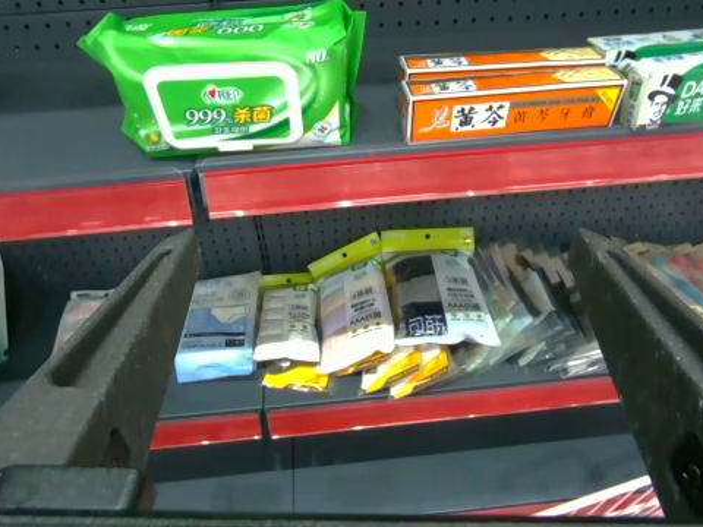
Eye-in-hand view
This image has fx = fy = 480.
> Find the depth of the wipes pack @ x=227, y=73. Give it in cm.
35.9 cm
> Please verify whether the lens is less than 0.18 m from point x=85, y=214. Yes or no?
no
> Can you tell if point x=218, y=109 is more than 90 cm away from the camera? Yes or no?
no
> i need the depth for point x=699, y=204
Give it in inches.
36.2 in
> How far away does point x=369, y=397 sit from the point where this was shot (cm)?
71.3 cm
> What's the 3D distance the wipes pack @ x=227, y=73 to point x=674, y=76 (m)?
0.375 m
